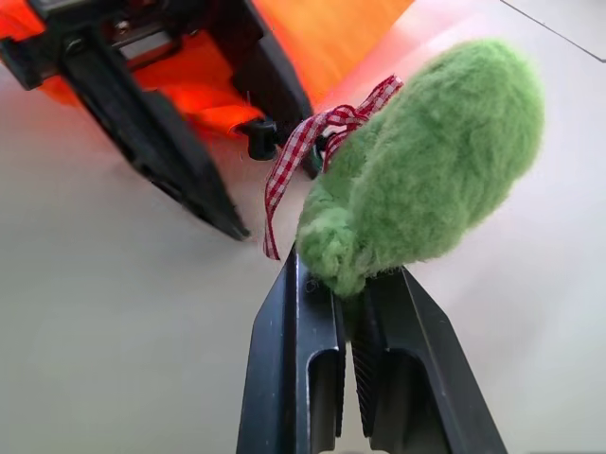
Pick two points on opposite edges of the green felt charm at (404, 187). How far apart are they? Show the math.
Actual size ≈ 4.7 cm
Edge pixels: (313, 273), (532, 69)
Size in the image = √((532 - 313)² + (273 - 69)²) = 299 px
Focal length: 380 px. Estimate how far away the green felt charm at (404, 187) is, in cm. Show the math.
Distance from the camera = focal length · actual size / size in the image = 380 · 4.7 / 299 = 6.0 cm
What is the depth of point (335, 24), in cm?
18.7
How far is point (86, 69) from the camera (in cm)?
11.0
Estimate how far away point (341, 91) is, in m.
0.179
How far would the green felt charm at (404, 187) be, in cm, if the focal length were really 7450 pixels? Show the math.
Distance from the camera = focal length · actual size / size in the image = 7450 · 4.7 / 299 = 117.1 cm
